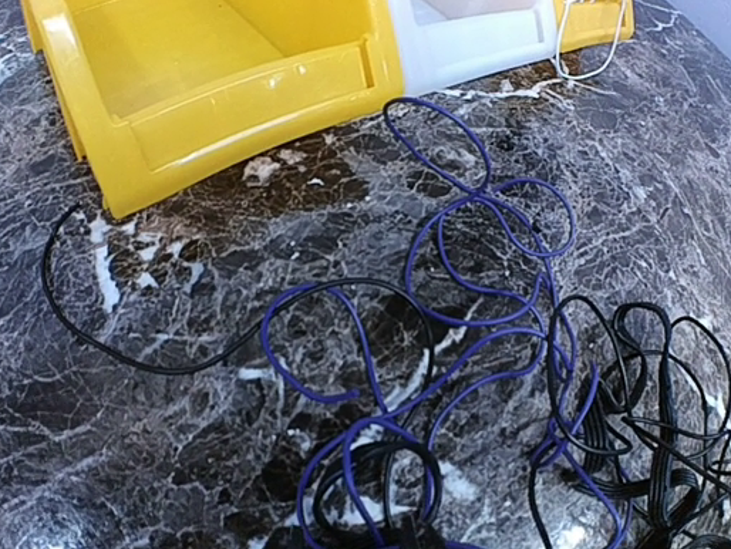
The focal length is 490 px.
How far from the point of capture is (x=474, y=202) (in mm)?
204

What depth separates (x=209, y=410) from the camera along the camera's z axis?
138 millimetres

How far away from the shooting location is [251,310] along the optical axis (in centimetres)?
15.7

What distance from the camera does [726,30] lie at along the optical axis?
1.496ft

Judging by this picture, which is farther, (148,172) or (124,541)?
(148,172)

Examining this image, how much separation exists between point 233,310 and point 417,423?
0.07m

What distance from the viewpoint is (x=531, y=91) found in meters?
0.26

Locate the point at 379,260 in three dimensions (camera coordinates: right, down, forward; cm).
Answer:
(0.5, -0.5, 17.8)

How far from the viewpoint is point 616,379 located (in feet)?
0.58

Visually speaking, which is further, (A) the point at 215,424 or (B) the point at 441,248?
(B) the point at 441,248

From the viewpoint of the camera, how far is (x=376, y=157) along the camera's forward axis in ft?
0.67

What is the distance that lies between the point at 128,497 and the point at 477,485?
108 mm

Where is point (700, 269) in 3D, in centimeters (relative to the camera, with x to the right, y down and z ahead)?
(18.5, -0.4, 22.6)

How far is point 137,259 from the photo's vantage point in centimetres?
15.6

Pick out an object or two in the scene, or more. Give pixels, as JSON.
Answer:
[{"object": "black cables", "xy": [653, 441]}, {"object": "purple cable", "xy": [482, 196]}]

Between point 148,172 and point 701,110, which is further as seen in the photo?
point 701,110

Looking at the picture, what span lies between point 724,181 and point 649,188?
104 millimetres

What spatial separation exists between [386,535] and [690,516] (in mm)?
109
